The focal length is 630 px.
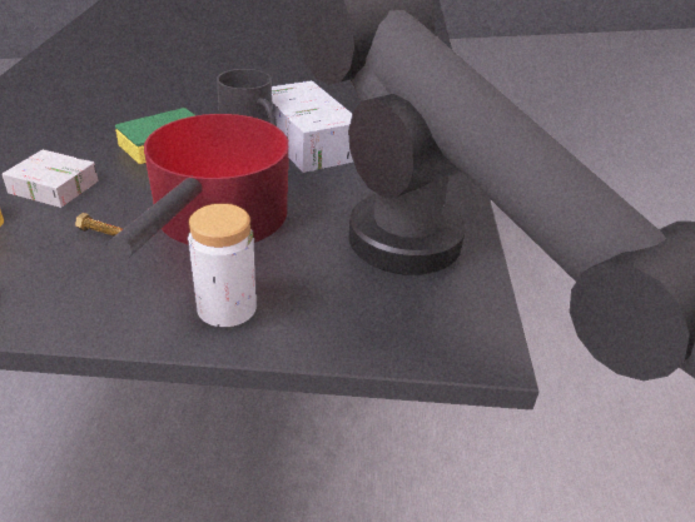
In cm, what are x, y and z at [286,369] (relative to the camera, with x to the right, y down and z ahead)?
(-5.8, 10.3, 59.5)

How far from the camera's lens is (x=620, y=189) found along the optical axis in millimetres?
2254

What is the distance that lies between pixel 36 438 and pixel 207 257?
0.940m

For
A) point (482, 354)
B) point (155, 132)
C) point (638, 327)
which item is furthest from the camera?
point (155, 132)

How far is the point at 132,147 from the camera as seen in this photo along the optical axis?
89.1 centimetres

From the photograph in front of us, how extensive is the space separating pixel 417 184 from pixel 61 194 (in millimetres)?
452

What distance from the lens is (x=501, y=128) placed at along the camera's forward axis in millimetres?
588

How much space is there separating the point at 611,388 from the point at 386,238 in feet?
3.313

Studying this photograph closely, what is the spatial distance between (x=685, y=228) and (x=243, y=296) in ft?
1.328

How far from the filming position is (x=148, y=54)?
1249mm

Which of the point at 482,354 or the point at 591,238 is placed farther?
the point at 482,354

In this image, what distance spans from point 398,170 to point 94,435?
3.206ft

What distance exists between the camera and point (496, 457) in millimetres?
1308

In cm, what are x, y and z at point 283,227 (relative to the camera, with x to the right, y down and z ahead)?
(-8.0, -4.2, 78.8)

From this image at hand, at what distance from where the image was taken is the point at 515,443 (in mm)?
1339

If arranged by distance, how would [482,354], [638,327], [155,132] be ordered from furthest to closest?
[155,132] > [482,354] > [638,327]

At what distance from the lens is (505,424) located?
137.8cm

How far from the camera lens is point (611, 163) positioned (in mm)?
2414

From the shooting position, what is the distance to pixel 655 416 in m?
1.423

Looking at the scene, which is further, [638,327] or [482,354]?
[482,354]

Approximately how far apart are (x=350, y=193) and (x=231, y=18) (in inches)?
31.84

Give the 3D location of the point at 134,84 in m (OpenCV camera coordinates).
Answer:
(-0.379, -0.314, 1.125)
